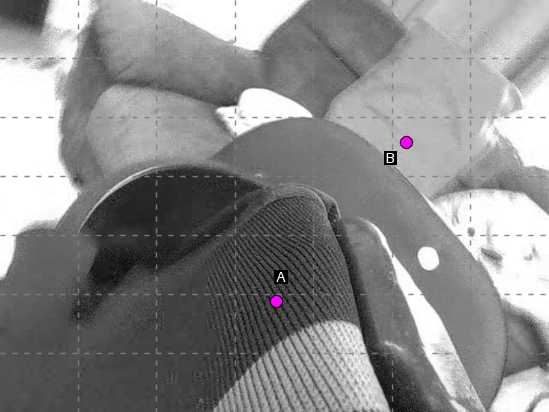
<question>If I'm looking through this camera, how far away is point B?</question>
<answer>86.1 cm</answer>
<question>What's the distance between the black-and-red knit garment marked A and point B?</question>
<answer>88.0 cm</answer>
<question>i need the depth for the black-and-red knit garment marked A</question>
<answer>6.3 cm</answer>
